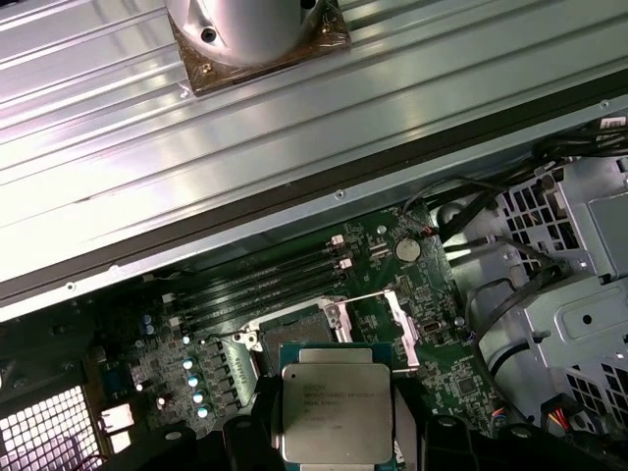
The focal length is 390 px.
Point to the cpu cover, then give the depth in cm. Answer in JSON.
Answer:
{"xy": [381, 317], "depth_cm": 32.7}

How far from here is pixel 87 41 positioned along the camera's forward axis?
38.3 centimetres

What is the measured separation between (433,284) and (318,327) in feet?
0.341

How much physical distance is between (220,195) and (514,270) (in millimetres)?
275

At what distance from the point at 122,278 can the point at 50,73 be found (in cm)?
31.6

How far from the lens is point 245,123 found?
14.60 inches

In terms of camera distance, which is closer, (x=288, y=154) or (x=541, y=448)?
(x=541, y=448)

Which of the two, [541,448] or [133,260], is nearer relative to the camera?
[541,448]

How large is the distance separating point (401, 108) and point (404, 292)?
0.572 ft

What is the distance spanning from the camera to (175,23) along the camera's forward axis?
352 millimetres

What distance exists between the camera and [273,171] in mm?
365

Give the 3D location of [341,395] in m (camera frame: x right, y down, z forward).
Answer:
(0.011, 0.059, 0.148)

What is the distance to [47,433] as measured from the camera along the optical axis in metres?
0.250

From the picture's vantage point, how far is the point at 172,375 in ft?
1.073

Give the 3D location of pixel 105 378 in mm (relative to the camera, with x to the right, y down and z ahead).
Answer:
(-172, 113, 316)

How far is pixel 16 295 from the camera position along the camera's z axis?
185mm

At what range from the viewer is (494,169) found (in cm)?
32.8

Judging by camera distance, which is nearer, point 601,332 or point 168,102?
point 601,332
